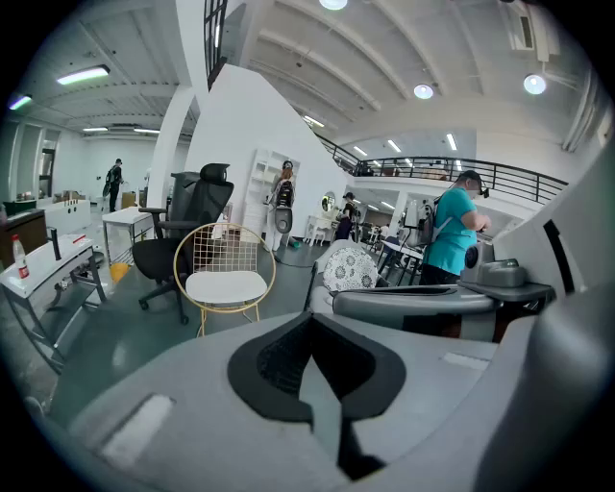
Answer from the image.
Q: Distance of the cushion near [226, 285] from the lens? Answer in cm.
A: Roughly 66.2 cm from the viewpoint.
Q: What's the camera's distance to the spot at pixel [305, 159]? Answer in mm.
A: Approximately 3099 mm.
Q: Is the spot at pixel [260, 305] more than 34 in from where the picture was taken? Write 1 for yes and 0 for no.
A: 1
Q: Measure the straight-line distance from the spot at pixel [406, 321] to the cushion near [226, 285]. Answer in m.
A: 0.779 m or so.
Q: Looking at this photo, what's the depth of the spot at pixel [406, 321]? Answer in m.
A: Close to 0.071 m.
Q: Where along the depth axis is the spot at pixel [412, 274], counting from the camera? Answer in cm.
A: 176.8 cm from the camera.
